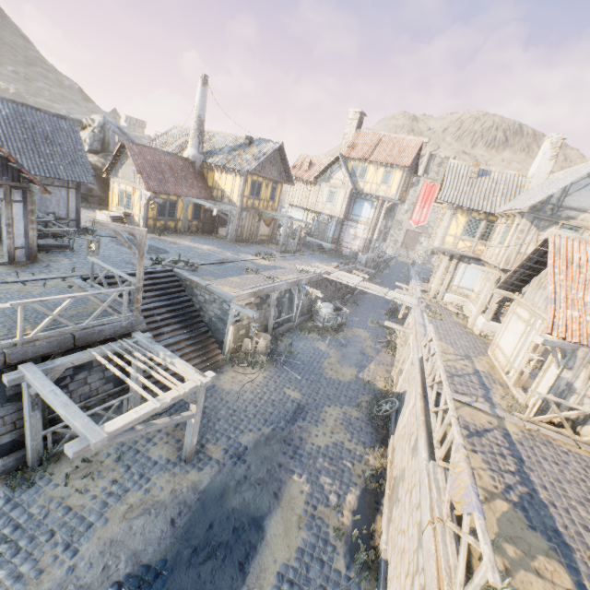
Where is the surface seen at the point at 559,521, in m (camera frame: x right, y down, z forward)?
(5.56, 4.76, 6.21)

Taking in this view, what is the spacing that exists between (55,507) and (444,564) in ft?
28.1

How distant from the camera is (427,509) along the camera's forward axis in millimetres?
5781

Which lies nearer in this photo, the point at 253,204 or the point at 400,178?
the point at 253,204

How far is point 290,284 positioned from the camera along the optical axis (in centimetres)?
1838

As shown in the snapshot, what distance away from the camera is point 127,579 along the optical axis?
623 centimetres

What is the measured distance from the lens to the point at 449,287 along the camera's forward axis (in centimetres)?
2198

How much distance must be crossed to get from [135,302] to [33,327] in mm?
2589

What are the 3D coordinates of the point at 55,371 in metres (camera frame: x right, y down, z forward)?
(-5.99, 1.90, 7.39)

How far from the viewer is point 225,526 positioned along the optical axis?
25.0 ft

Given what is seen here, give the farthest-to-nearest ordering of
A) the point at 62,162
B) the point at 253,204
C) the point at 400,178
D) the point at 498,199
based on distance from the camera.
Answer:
the point at 400,178, the point at 253,204, the point at 498,199, the point at 62,162

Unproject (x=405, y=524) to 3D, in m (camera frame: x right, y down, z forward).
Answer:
(2.64, 5.48, 7.06)

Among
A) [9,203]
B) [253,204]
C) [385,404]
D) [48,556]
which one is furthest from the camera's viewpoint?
[253,204]

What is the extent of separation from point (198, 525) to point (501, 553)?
6660 millimetres

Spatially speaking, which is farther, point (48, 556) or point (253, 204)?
point (253, 204)

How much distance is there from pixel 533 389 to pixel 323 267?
15546mm

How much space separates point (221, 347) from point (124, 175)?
15.8 meters

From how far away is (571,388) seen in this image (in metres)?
9.09

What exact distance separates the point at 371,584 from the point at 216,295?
1139cm

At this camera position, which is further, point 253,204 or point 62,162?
point 253,204

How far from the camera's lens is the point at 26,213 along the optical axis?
36.6 feet

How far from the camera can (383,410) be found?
521 inches

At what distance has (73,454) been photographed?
17.8 feet
